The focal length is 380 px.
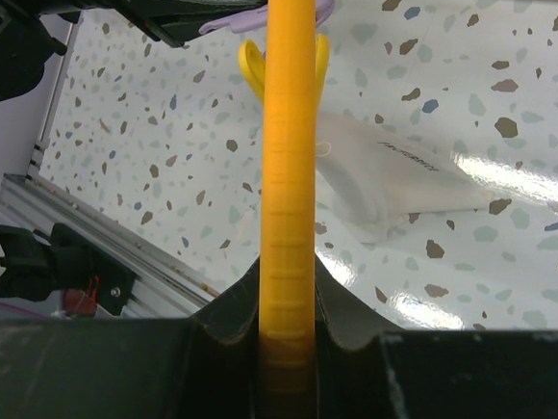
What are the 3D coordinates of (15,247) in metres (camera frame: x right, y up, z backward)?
(-0.323, -0.046, -0.472)

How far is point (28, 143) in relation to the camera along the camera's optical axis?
29.01 inches

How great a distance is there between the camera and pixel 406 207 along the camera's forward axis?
36.9 centimetres

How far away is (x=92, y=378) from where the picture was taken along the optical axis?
0.111ft

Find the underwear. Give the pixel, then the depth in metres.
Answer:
(401, 181), 0.370 metres

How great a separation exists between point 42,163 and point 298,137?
0.75 m

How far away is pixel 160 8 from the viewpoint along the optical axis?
0.746ft

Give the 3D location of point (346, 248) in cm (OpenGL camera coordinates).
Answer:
(7.2, -4.2, -39.9)

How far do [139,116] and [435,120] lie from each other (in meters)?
0.42

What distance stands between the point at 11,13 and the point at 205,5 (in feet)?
0.48

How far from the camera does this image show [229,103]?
0.49 m

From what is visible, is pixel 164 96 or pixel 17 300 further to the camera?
pixel 17 300

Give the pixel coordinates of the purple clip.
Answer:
(262, 17)

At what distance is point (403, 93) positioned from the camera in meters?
0.38

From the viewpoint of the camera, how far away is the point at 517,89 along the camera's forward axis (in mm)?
329

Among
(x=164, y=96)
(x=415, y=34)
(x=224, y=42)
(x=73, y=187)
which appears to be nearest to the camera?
(x=415, y=34)

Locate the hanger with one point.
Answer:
(290,167)

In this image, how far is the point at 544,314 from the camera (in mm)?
310

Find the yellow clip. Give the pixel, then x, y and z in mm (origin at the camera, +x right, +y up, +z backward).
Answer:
[253, 69], at (-10, 56, -152)

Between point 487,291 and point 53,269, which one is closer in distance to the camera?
point 487,291

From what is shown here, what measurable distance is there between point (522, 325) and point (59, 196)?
0.69 meters
